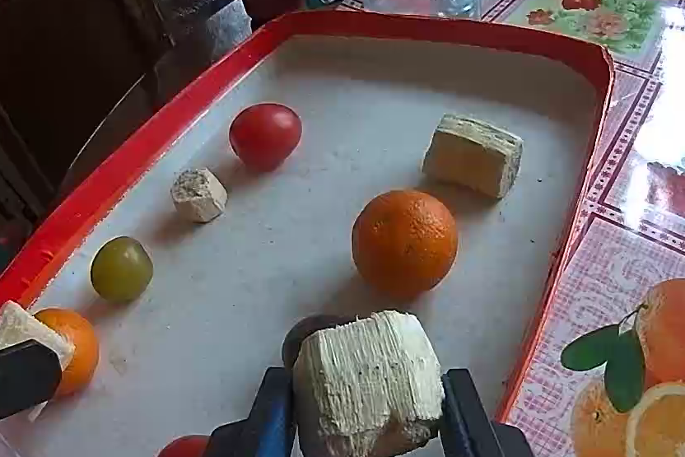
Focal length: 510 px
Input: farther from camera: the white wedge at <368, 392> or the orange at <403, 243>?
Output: the orange
